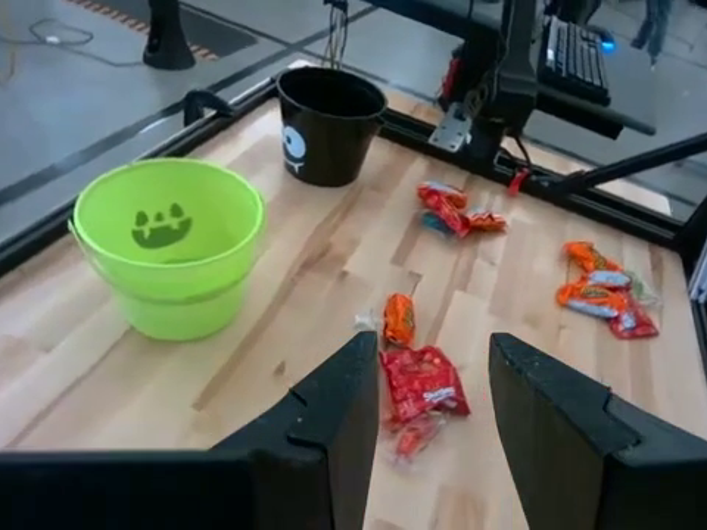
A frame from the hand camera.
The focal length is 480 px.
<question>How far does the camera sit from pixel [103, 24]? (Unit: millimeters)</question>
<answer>about 2863 millimeters</answer>
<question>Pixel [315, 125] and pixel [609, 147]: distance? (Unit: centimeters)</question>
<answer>about 247.6 centimeters</answer>
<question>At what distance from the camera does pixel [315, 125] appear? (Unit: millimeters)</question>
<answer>about 595 millimeters</answer>
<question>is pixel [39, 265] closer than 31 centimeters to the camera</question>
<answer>nope</answer>
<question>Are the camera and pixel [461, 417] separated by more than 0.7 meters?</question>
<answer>nope</answer>
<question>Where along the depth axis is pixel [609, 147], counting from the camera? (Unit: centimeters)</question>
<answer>about 253.3 centimeters</answer>
